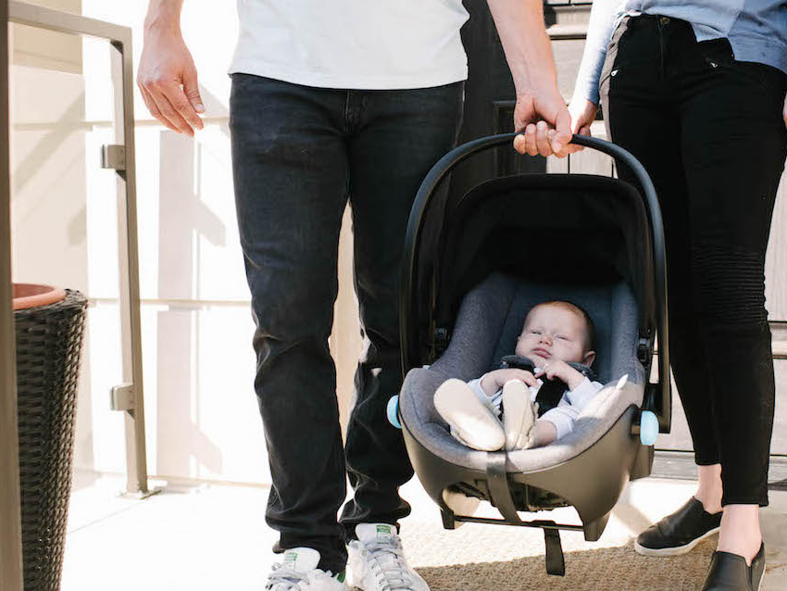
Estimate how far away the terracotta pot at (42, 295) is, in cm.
166.9
